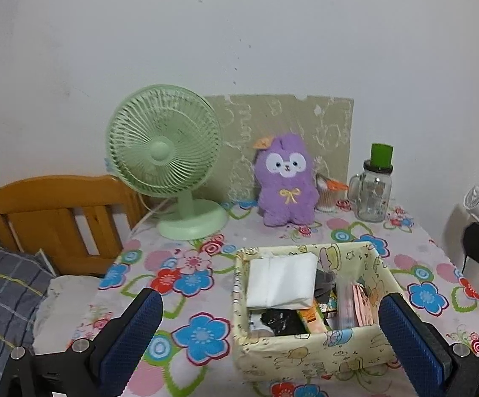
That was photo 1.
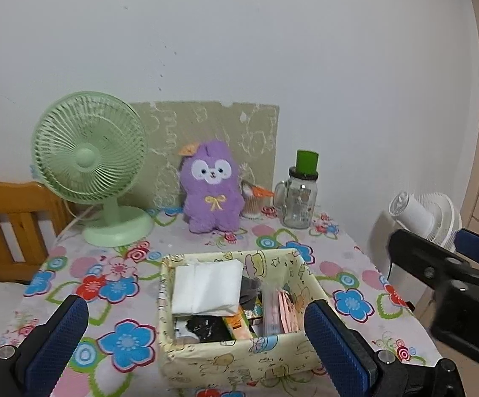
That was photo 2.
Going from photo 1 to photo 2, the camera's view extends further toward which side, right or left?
right
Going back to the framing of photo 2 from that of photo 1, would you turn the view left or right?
right
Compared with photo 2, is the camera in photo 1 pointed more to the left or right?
left
